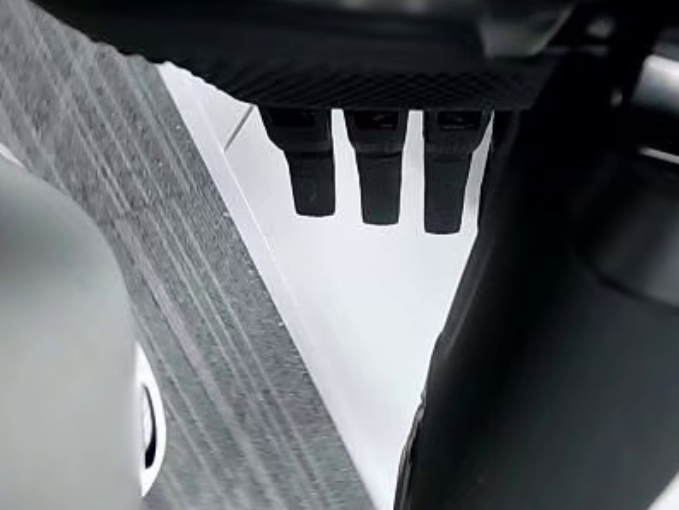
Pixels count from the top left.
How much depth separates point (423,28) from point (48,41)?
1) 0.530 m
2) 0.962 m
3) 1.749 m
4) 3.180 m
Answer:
1) 0.530 m
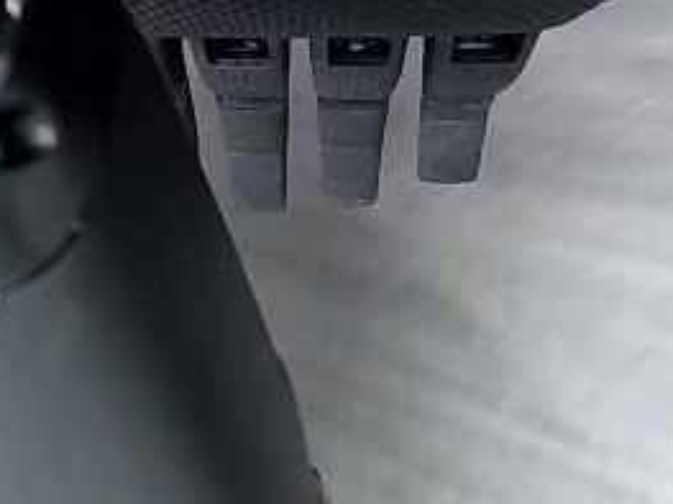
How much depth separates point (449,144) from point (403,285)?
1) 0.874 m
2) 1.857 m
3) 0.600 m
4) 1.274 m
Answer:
3) 0.600 m
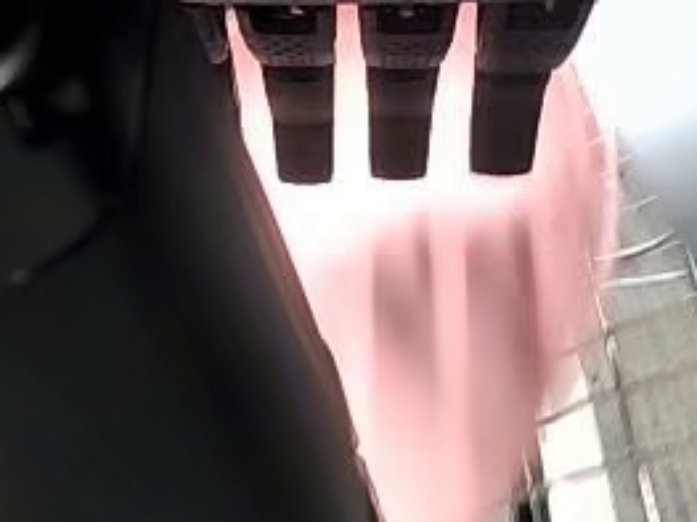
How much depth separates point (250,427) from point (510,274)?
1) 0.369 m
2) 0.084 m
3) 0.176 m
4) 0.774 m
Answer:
2) 0.084 m
